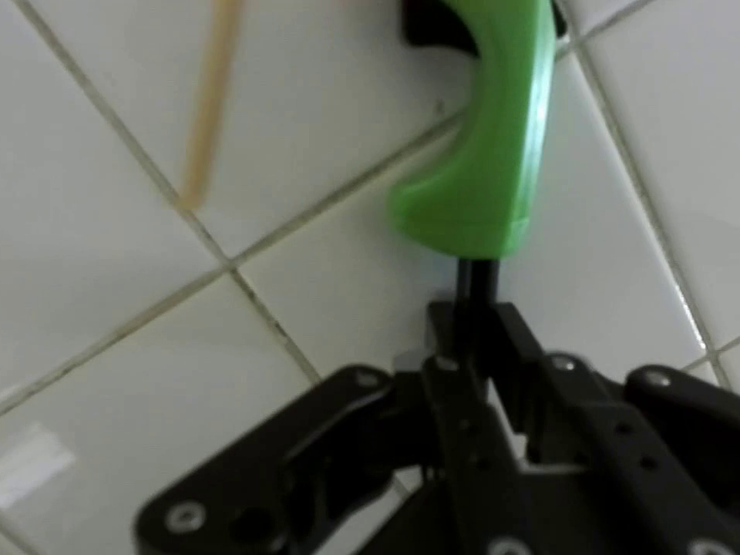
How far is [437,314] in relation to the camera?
160 millimetres

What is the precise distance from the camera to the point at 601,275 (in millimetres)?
172

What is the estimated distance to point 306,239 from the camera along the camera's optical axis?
0.160 meters

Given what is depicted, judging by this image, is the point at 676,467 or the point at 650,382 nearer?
the point at 676,467

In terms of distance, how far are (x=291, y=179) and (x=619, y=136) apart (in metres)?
0.092

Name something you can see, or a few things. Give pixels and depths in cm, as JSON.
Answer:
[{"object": "thin wooden stick", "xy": [209, 109], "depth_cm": 14.5}, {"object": "lighter", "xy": [513, 101], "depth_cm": 12.7}]

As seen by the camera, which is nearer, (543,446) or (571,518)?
(571,518)

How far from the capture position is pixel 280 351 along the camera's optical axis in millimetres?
171

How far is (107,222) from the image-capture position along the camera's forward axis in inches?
6.02

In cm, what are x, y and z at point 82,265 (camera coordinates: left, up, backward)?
(7.9, 0.3, -15.6)

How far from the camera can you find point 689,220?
0.168 m

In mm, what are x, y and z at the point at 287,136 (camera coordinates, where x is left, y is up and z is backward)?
(22, 37, -150)

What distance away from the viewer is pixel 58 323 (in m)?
0.162

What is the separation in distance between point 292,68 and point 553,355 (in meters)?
0.096

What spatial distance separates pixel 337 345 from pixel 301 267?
0.027 metres

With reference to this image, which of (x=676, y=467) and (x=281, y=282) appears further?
(x=281, y=282)

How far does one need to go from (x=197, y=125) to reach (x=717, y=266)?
0.158 meters

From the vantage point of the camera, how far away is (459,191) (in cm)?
13.9
